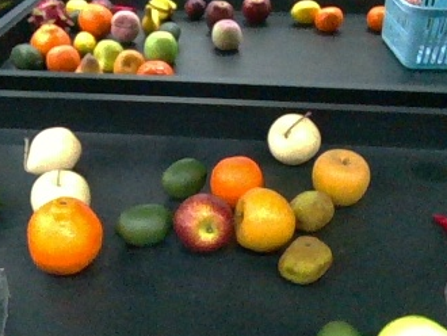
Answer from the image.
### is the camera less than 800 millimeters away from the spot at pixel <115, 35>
no

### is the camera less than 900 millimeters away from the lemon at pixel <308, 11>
no

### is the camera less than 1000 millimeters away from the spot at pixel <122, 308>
yes

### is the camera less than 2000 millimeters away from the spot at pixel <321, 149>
yes

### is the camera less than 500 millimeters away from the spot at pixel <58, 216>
no

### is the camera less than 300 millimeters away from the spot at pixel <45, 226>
no

